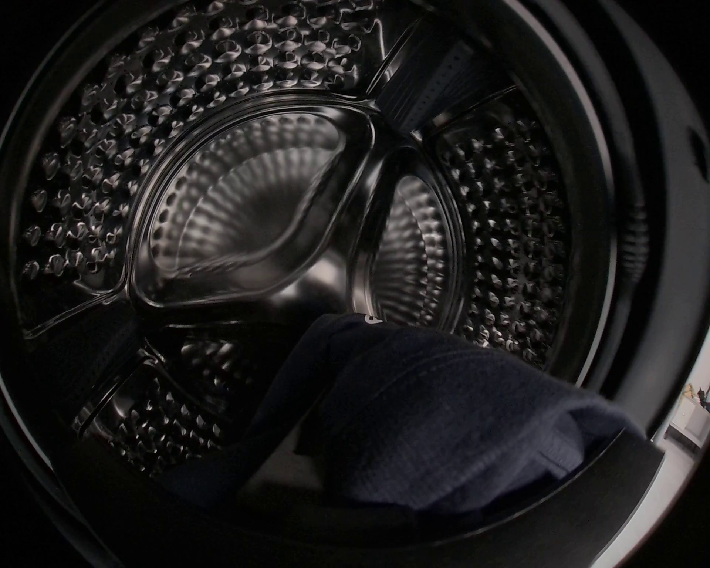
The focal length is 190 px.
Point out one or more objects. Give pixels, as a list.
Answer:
- steel drum [244,192]
- garment [444,429]

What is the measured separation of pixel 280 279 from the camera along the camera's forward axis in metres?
0.183

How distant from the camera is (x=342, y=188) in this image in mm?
201

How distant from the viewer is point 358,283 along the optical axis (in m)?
0.216

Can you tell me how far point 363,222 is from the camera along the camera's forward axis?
211 mm

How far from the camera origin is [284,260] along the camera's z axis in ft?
0.606
